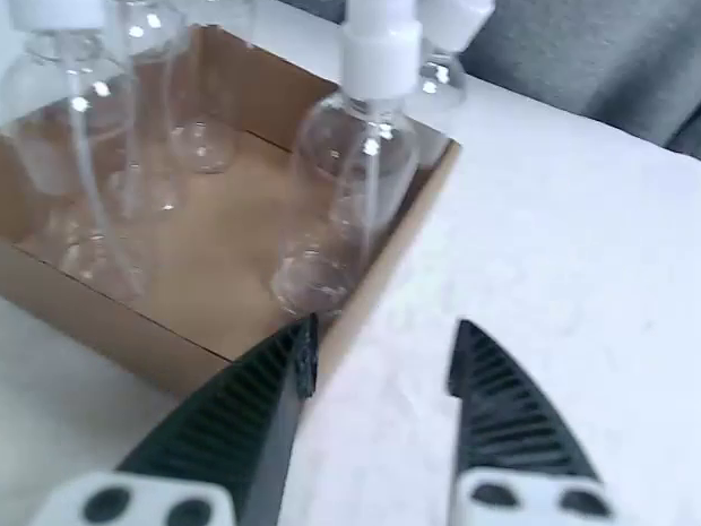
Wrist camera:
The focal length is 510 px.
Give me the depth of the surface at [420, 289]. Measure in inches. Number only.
11.4

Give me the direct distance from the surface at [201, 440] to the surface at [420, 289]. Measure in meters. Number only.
0.210

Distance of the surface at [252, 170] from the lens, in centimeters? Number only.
33.5

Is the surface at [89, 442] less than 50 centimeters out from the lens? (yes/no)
Yes.

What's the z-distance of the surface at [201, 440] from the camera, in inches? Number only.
3.6

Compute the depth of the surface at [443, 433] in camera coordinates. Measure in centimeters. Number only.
23.5

